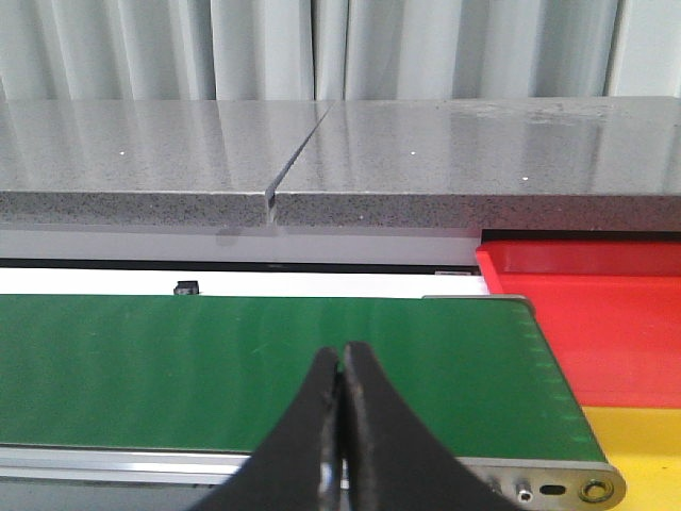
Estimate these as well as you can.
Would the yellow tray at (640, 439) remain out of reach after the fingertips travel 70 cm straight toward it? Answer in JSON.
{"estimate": false}
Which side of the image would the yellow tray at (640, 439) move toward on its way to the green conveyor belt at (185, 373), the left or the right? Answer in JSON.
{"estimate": "left"}
